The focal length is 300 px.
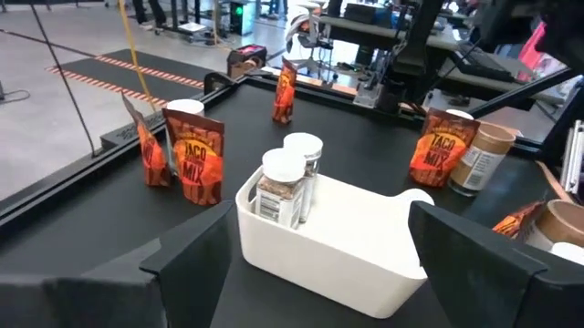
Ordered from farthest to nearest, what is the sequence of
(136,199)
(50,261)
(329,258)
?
(136,199) > (50,261) > (329,258)

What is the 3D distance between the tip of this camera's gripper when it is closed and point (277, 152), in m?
0.210

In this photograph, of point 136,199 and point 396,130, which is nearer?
point 136,199

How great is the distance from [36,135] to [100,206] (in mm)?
2300

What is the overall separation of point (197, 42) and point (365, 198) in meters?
4.466

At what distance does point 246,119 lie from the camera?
615 millimetres

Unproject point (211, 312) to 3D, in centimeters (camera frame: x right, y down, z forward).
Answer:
(-2.4, 4.2, 8.5)

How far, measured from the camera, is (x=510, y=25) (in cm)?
23.1

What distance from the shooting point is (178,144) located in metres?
0.369

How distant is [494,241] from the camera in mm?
72

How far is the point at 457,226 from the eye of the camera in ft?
0.266

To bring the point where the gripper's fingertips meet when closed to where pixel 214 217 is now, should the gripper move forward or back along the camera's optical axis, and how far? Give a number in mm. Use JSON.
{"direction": "back", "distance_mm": 20}

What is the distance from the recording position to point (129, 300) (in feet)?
0.164

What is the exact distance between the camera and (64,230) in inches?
13.03

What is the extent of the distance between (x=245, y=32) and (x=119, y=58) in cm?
202.5

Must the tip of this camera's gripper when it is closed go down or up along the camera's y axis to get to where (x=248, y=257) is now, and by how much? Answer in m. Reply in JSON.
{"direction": "down", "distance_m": 0.079}

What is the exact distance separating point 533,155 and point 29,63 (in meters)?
4.096

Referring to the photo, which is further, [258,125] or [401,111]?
[401,111]

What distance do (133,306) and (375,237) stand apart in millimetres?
359

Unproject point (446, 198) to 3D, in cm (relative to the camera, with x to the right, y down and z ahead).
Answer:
(25.2, 5.2, 48.8)

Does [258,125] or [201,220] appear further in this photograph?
[258,125]

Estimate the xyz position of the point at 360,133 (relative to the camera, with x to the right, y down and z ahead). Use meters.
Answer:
(0.143, -0.072, 0.636)

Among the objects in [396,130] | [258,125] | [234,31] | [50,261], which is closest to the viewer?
[50,261]

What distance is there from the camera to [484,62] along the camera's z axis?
0.986 meters

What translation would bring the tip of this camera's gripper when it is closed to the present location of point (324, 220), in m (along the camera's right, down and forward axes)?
(0.030, 0.051, 0.283)

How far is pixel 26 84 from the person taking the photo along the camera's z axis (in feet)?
8.544

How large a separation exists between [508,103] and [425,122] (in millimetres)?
281
